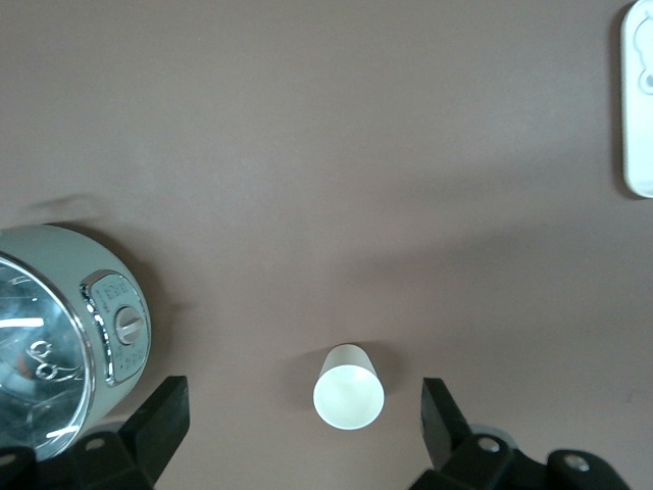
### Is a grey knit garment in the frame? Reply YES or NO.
NO.

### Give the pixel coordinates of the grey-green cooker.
61,338

